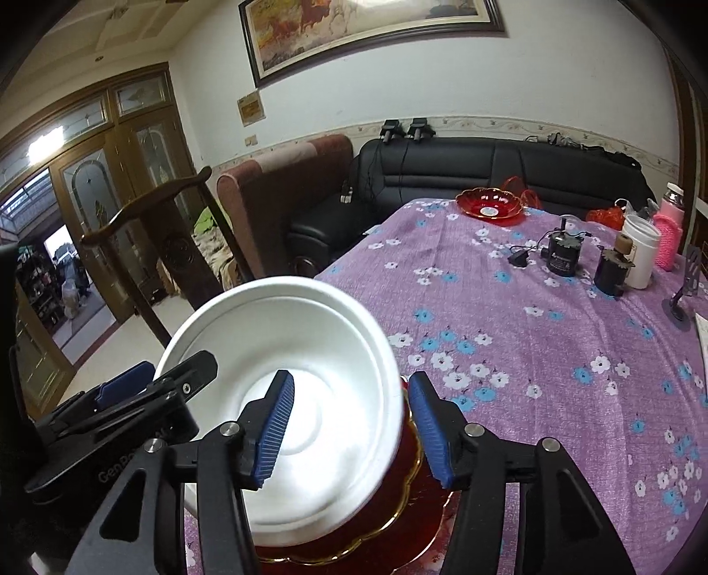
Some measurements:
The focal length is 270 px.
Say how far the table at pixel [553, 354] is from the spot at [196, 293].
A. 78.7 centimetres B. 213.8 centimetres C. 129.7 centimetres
A.
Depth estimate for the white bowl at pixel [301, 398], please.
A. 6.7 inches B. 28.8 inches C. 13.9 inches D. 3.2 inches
A.
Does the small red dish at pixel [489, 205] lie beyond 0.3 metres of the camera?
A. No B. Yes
B.
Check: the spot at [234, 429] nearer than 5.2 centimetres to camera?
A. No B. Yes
A.
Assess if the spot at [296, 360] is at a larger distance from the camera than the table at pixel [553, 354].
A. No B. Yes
A.
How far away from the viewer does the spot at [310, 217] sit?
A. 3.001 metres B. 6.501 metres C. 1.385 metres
C.
